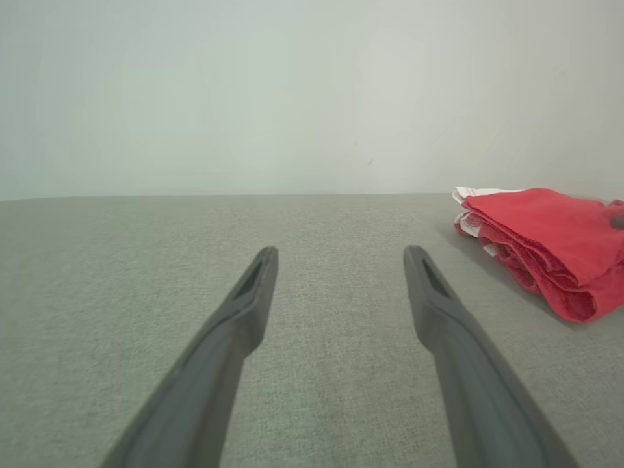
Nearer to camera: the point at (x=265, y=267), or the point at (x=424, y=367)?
the point at (x=265, y=267)

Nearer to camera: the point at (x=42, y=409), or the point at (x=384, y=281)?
the point at (x=42, y=409)

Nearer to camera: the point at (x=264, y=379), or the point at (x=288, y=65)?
the point at (x=264, y=379)

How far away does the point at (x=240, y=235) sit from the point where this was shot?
323 millimeters

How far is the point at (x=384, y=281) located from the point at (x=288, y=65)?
405 millimeters

